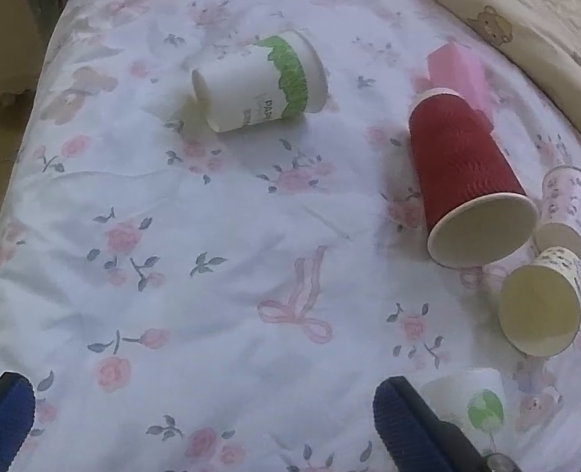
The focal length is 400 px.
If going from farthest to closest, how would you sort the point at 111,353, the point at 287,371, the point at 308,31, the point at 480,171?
the point at 308,31
the point at 480,171
the point at 287,371
the point at 111,353

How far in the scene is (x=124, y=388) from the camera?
186 millimetres

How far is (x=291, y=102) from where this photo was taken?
28.1cm

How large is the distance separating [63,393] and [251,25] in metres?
0.37

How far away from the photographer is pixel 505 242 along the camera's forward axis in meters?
0.27

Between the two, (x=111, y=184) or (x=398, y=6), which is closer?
(x=111, y=184)

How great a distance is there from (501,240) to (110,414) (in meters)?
0.28

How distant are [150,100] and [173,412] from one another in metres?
0.23

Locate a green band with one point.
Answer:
[293,79]

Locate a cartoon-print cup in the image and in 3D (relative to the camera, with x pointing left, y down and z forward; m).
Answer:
(543, 302), at (-0.187, 0.042, 0.248)

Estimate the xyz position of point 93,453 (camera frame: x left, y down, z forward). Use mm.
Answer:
(91, 106, 156)

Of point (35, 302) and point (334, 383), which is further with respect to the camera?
point (334, 383)

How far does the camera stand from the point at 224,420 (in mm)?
195

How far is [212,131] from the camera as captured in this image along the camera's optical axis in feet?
0.96

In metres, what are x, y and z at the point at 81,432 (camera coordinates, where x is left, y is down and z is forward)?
(0.098, 0.097, 0.159)

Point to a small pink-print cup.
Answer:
(569, 207)

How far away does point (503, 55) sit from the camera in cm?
47.8

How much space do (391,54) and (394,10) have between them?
0.382 ft

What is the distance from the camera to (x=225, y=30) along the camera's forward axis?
1.173 ft

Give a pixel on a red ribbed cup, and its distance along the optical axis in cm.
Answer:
(468,184), 24.6 cm

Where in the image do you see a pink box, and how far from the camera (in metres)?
(458, 73), 0.354 metres

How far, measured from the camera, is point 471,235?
0.27 metres
